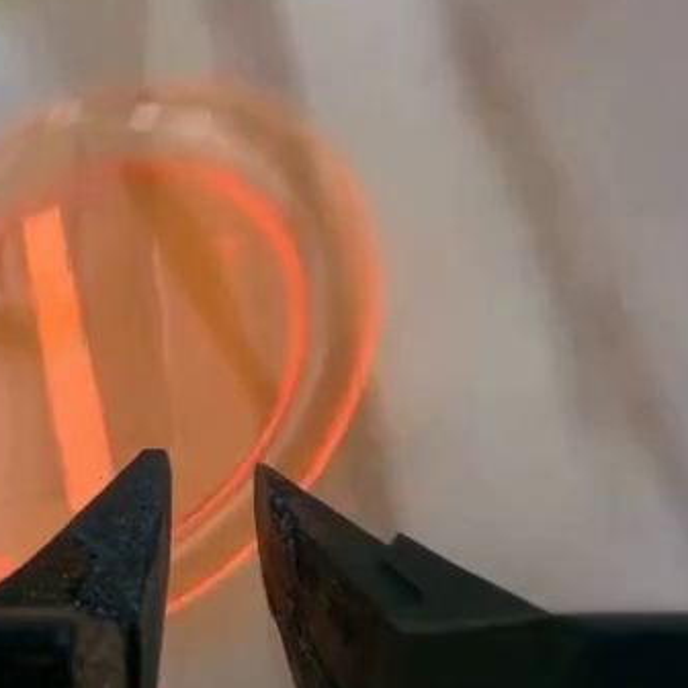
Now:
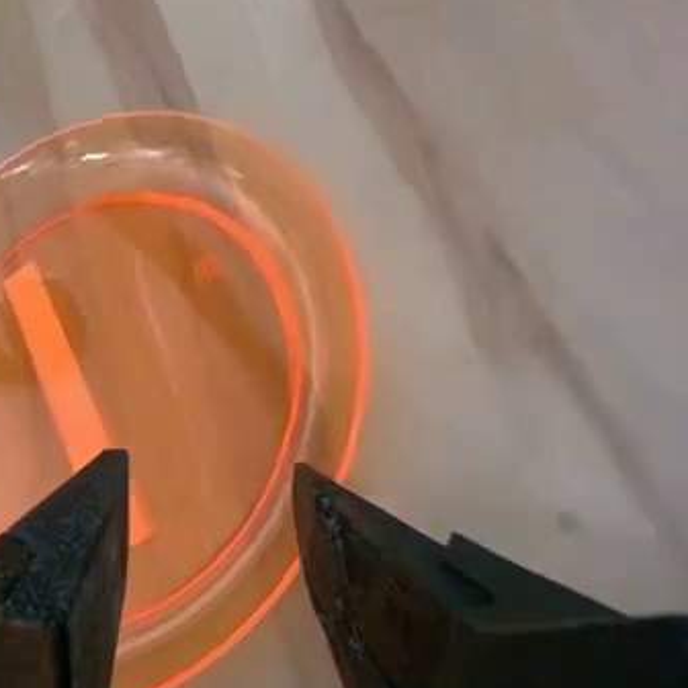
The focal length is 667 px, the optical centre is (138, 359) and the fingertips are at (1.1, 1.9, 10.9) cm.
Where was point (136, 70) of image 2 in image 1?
[241, 46]
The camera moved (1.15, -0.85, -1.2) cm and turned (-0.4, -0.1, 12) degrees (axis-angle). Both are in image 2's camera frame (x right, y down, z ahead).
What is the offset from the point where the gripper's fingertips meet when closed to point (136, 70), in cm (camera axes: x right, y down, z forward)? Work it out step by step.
Same point in image 1: (241, 46)
Lens distortion: small
With the camera's turn undone = (241, 46) rotated by (0.4, 0.1, -12) degrees = (174, 25)
Disparity in y = 25 - 70 = -45 px
Pixels from centre = 25 - 359 = -334 px
Depth = (focal length * move down - pixels from centre * move ahead) / disparity = (667 * (-0.85) - (-334) * (-1.2)) / (-45) = (-566.95 - 400.8) / (-45) = -967.75 / (-45) = 21.5 cm
Right of the camera = (x - centre x) * depth / focal length = (136 - 138) * 21.5 / 667 = -0.1 cm
Down from the camera = (y - centre y) * depth / focal length = (70 - 359) * 21.5 / 667 = -9.3 cm
From the fingertips = (right, down, depth) - fingertips = (-0.1, -9.3, 21.5) - (1.1, 1.9, 10.9) = (-1.2, -11.2, 10.6) cm
If I closed now, would that point be between the fingertips? no
